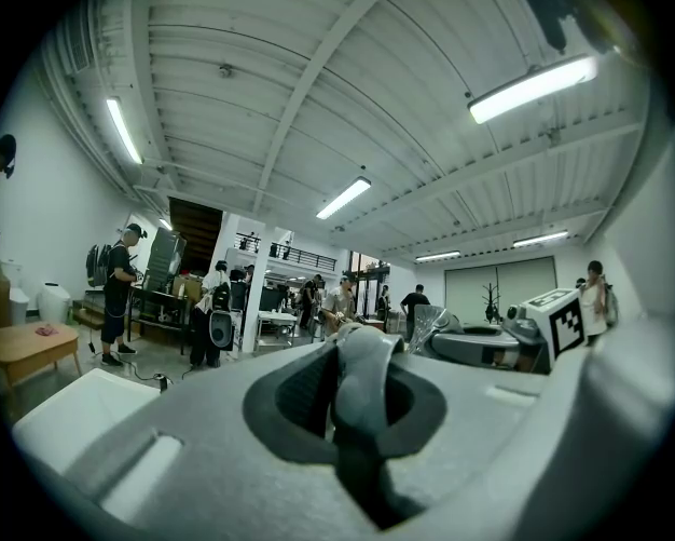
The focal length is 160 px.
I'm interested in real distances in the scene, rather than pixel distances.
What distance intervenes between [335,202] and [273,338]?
2.794 metres

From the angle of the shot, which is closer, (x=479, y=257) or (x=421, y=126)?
(x=421, y=126)

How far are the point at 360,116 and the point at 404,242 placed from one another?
326.0 centimetres

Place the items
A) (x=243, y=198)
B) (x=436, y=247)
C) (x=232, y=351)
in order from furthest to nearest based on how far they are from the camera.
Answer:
1. (x=436, y=247)
2. (x=243, y=198)
3. (x=232, y=351)

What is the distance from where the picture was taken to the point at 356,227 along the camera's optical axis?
3.181m

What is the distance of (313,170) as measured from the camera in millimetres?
1951

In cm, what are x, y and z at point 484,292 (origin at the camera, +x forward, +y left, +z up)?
(383.6, -434.8, -68.3)

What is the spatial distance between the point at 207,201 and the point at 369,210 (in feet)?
9.846

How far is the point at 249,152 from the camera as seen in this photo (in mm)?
1644

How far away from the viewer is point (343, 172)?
194.1 centimetres

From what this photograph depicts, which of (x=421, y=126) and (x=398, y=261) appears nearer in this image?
(x=421, y=126)

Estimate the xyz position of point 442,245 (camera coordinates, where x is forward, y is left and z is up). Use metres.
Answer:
(3.484, -2.525, 0.581)

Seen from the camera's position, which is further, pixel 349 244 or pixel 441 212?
pixel 349 244

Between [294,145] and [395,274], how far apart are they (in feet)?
13.787

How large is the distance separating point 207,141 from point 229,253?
2967 millimetres

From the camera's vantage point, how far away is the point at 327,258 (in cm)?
473.3

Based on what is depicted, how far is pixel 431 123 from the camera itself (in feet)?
3.475

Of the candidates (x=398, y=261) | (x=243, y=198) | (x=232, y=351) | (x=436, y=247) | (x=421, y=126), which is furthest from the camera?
(x=398, y=261)

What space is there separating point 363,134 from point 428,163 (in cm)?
84.2

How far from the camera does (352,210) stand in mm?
2846

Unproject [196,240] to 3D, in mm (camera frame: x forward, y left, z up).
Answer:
(3148, 3356, 689)

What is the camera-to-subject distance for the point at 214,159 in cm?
168.8

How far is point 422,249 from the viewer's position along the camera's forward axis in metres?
3.938
